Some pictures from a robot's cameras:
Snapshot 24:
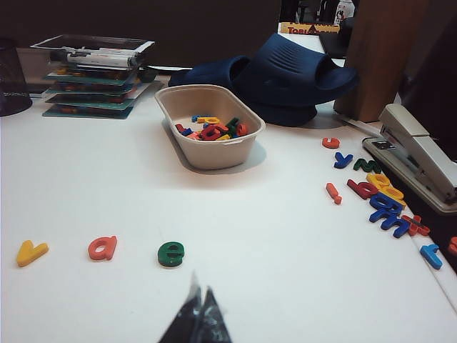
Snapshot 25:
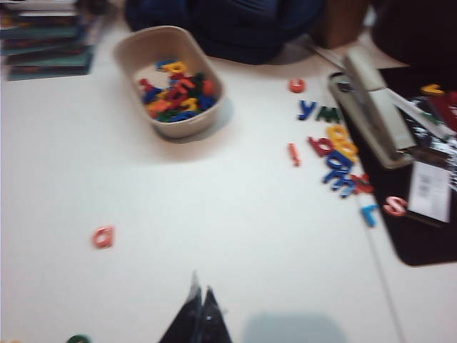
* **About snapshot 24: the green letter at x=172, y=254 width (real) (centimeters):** 2.3
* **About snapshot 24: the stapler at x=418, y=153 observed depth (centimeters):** 37.2
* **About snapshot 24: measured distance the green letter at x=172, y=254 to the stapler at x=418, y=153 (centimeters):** 29.4
